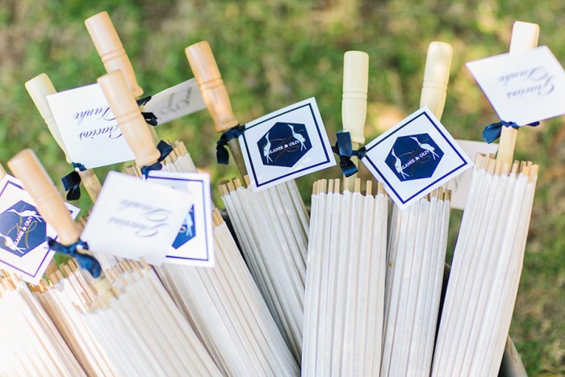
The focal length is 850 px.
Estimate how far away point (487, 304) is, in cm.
66.6
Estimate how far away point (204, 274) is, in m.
0.68
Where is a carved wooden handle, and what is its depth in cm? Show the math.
Location: (44, 195)
Edge pixels: (18, 153), (74, 241)
Span in the image = √((74 − 18)² + (241 − 153)²) = 104 px
Real span ≈ 7.5 cm
Distance from the camera = focal length × real span / span in the image = 850 × 7.5 / 104 = 61.3 cm
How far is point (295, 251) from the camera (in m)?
0.73
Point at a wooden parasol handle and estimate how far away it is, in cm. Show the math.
Location: (517, 45)
Edge pixels: (498, 169), (527, 23)
Span in the image = √((527 − 498)² + (169 − 23)²) = 149 px
Real span ≈ 11.6 cm
Distance from the camera = focal length × real span / span in the image = 850 × 11.6 / 149 = 66.2 cm
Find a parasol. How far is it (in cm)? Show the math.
Location: (261, 213)
Edge pixels: (198, 43), (299, 358)
Span in the image = √((299 − 198)² + (358 − 43)²) = 331 px
Real span ≈ 28.3 cm
Distance from the camera = focal length × real span / span in the image = 850 × 28.3 / 331 = 72.7 cm
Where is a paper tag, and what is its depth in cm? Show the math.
Location: (136, 219)
Edge pixels: (85, 227), (189, 209)
Span in the image = √((189 − 85)² + (227 − 209)²) = 106 px
Real span ≈ 7.7 cm
Distance from the camera = focal length × real span / span in the image = 850 × 7.7 / 106 = 61.7 cm
